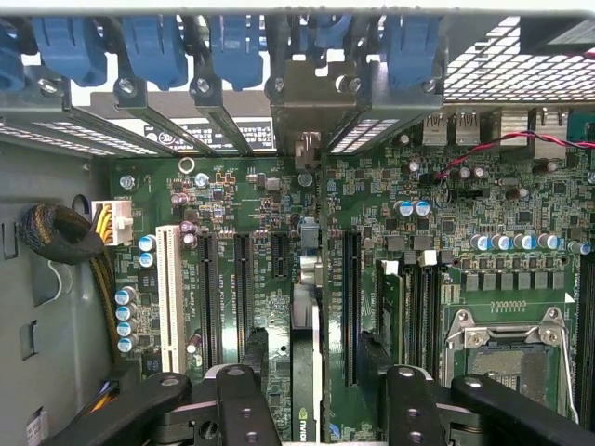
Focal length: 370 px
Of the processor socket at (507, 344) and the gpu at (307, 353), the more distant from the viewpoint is the processor socket.
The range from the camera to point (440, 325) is 8.5 inches.
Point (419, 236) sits 8.2 inches from the camera.
